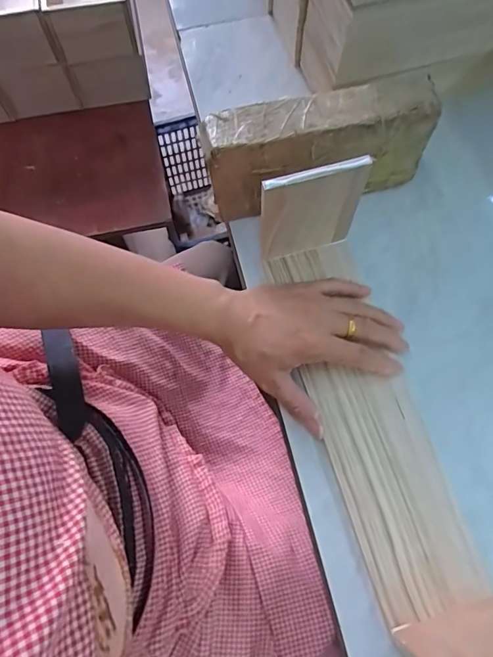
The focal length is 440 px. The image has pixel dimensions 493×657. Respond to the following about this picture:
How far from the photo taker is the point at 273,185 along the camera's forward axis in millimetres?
342

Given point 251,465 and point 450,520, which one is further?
point 251,465

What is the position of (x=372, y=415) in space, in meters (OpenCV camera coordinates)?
(0.109, 0.075, 0.385)

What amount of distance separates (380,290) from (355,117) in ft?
0.522

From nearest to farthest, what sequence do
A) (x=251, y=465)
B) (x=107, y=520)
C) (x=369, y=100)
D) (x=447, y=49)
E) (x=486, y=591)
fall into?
(x=107, y=520), (x=486, y=591), (x=369, y=100), (x=447, y=49), (x=251, y=465)

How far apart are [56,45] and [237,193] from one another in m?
0.525

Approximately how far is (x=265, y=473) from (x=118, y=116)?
702mm

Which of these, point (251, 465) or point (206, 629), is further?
point (251, 465)

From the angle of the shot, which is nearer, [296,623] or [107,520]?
[107,520]

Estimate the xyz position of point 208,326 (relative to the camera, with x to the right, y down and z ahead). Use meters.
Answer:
(-0.032, -0.002, 0.370)

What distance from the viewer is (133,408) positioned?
1.482 feet

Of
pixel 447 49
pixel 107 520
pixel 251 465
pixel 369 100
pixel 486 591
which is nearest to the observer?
pixel 107 520

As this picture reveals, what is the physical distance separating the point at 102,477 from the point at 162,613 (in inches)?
5.08

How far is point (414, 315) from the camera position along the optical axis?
1.415 ft

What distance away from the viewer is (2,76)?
0.766 m

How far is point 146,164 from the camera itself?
0.780 m

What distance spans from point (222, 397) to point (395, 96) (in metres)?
0.388

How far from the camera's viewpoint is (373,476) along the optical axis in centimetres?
37.1

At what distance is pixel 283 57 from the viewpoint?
0.549 m

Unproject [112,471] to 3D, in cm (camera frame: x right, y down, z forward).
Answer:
(-10.6, 11.3, 35.2)

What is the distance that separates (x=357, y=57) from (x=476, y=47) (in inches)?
5.59

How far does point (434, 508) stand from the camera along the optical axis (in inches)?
14.39

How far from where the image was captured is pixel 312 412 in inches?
14.88
